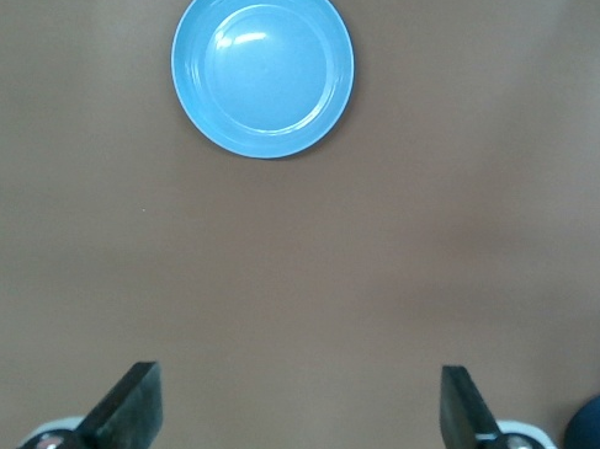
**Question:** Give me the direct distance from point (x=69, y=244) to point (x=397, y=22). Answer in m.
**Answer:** About 0.475 m.

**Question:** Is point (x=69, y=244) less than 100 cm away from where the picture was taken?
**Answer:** Yes.

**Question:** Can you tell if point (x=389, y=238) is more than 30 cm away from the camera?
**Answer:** Yes.

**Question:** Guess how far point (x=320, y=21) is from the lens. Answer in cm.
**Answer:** About 51.2 cm.

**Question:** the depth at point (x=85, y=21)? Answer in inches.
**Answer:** About 21.4 in.

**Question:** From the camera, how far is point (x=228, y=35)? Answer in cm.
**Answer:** About 52.9 cm.

